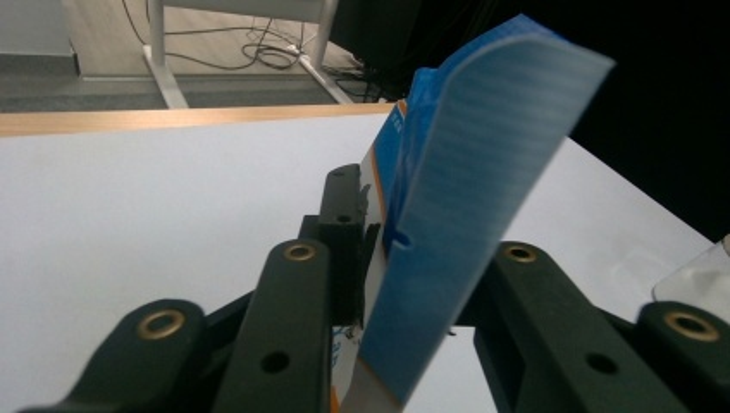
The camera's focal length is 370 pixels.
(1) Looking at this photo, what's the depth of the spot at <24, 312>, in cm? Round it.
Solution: 17 centimetres
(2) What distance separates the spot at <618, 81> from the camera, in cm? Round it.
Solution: 108 centimetres
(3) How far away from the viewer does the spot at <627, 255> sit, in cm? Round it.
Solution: 40 centimetres
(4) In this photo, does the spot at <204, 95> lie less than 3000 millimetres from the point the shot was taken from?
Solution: yes
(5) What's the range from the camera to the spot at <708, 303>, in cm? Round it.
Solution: 31 centimetres
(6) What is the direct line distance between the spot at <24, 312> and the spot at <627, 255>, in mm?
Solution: 498 millimetres
